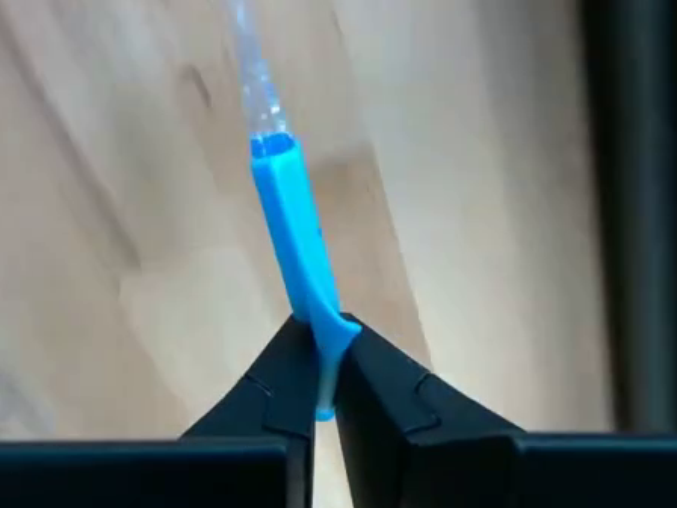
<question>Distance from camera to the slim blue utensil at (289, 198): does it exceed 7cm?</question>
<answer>yes</answer>
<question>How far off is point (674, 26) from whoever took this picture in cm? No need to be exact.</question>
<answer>about 11cm</answer>
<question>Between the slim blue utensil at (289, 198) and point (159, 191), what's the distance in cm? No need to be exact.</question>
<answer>about 6cm</answer>
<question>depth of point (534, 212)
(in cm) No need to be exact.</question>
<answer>about 14cm</answer>
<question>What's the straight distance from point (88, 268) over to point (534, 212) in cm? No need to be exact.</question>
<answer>about 13cm</answer>
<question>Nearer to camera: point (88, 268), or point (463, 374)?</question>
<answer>point (88, 268)</answer>
